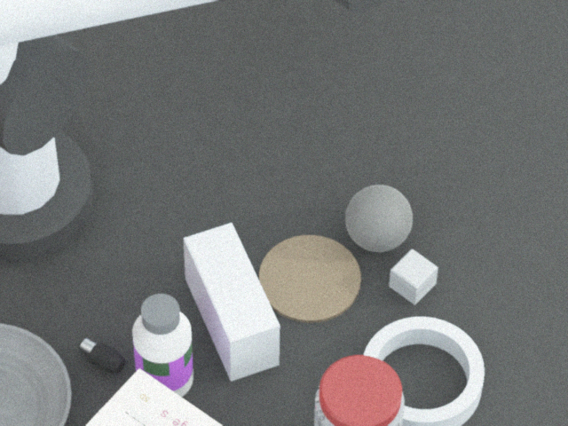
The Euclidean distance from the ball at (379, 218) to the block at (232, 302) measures 0.15 m.
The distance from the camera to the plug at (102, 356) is 1.74 m.
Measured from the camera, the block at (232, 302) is 1.72 m away.
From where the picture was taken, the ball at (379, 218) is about 1.78 m away.
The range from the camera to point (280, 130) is 1.90 m.
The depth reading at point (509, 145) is 1.89 m.
